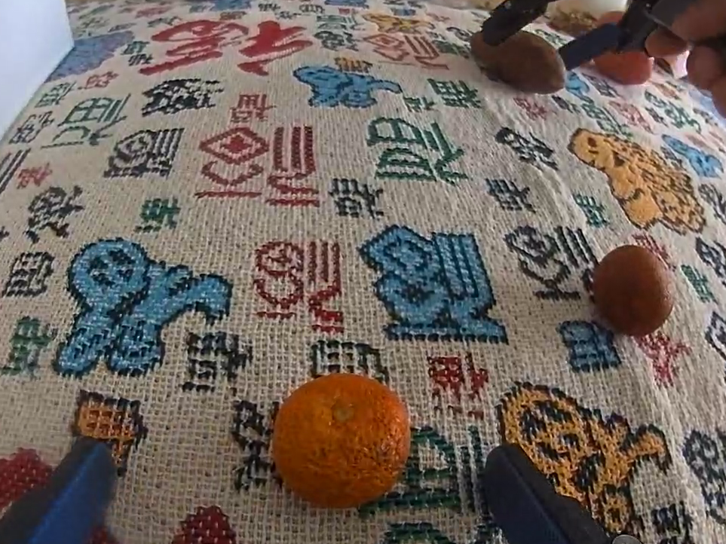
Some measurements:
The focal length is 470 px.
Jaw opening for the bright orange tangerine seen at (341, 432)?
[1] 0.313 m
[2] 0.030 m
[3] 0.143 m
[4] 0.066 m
2
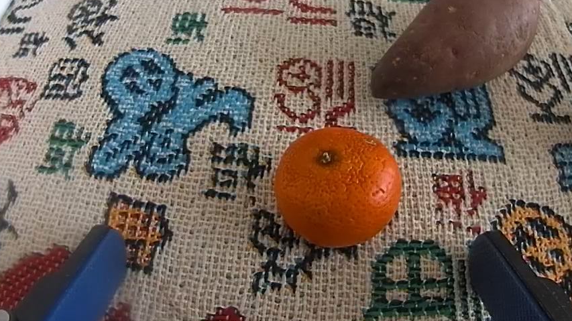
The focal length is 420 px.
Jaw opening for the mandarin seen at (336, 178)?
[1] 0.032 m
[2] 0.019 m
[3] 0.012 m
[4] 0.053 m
1
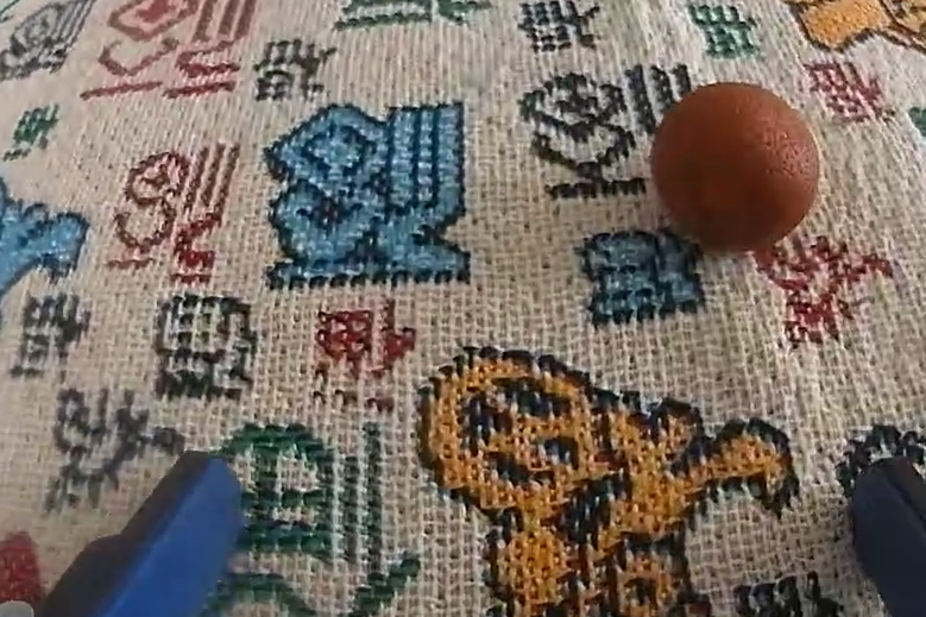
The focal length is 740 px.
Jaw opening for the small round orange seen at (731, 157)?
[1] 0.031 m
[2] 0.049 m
1
